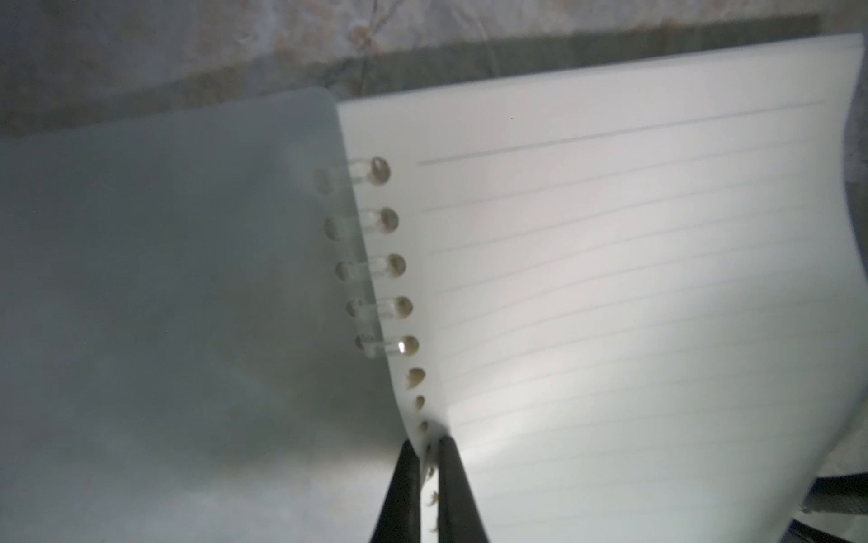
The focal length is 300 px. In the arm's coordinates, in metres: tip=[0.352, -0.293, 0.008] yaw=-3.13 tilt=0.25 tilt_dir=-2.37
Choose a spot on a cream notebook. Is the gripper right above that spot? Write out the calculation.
Cream notebook: at (616, 317)
Spot straight below the gripper: (429, 447)
Gap right in the image ≈ 0.055 m
Gap up in the image ≈ 0.038 m
Image right, in the arm's axes = (cos(yaw), sin(yaw)) = (cos(-3.13), sin(-3.13)) = (-1.000, -0.012)
Image up, in the arm's axes = (-sin(yaw), cos(yaw)) = (0.012, -1.000)
Move = gap right · image right + gap up · image up = 0.055 · (-1.000, -0.012) + 0.038 · (0.012, -1.000) = (-0.055, -0.039) m
Goal = tip + move = (0.352, -0.293) + (-0.055, -0.039) = (0.297, -0.332) m
Distance to move = √((-0.055)² + (-0.039)²) = 0.067 m
Lined up (within 0.02 m)? 0.067 ≥ 0.02, so no
